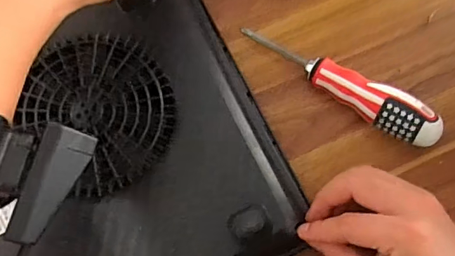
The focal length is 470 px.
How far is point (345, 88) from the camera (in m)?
0.367
